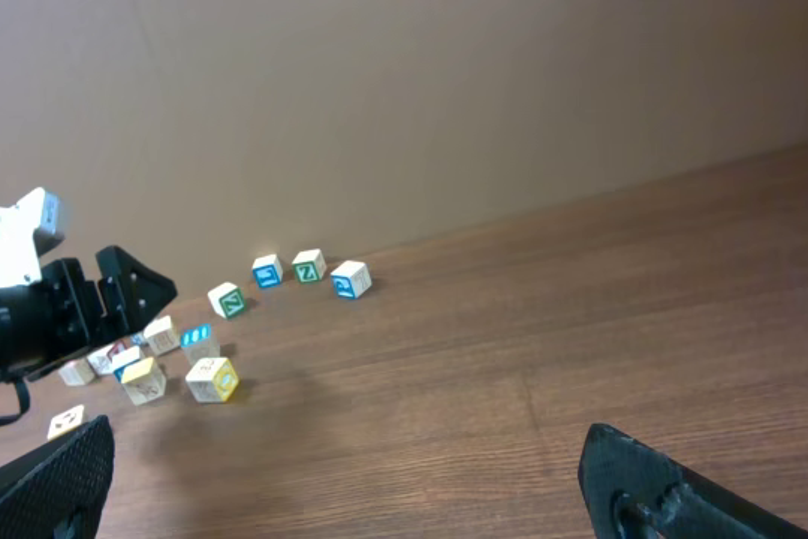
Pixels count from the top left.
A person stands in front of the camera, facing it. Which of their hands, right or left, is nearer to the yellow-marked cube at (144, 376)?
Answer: Right.
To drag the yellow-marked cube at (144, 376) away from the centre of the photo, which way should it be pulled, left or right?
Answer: Left.
